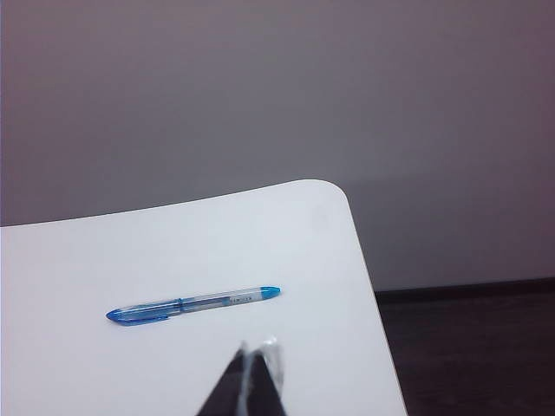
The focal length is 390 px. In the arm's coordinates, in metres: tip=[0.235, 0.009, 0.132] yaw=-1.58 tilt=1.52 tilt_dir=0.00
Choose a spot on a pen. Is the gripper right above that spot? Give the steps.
Pen: at (159, 311)
Going straight down, the gripper lands: below the image
Error right in the image ≈ -0.130 m
Error up in the image ≈ 0.178 m
Image right, in the arm's axes = (cos(yaw), sin(yaw)) = (cos(-1.58), sin(-1.58)) = (-0.009, -1.000)
Image up, in the arm's axes = (-sin(yaw), cos(yaw)) = (1.000, -0.009)
Move = error right × image right + error up × image up = -0.130 × (-0.009, -1.000) + 0.178 × (1.000, -0.009) = (0.179, 0.128) m
Goal = tip + move = (0.235, 0.009) + (0.179, 0.128) = (0.414, 0.137) m
Distance to move = √(0.179² + 0.128²) = 0.220 m
Lined up (within 0.02 m)? 0.220 ≥ 0.02, so no
